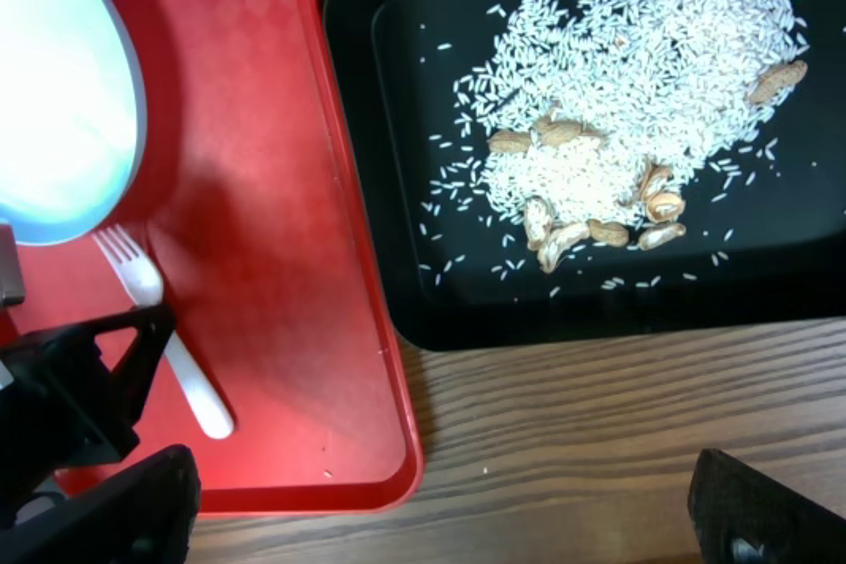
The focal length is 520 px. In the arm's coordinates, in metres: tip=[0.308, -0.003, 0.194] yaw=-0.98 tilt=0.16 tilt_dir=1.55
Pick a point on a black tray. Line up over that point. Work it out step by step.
Black tray: pixel (823, 262)
Spot straight below the gripper: (494, 229)
Offset right in the picture ≈ 0.168 m
Offset up in the picture ≈ -0.009 m
Picture right, in the arm's axes = (cos(yaw), sin(yaw)) = (cos(-0.98), sin(-0.98)) = (0.557, -0.830)
Picture up, in the arm's axes = (-sin(yaw), cos(yaw)) = (0.830, 0.557)
Move = offset right · picture right + offset up · picture up = 0.168 · (0.557, -0.830) + (-0.009) · (0.830, 0.557) = (0.086, -0.144) m
Target = tip + move = (0.308, -0.003) + (0.086, -0.144) = (0.394, -0.147) m
Distance to move = √(0.086² + (-0.144)²) = 0.168 m
Lined up before moving (within 0.02 m)? 0.168 ≥ 0.02, so no
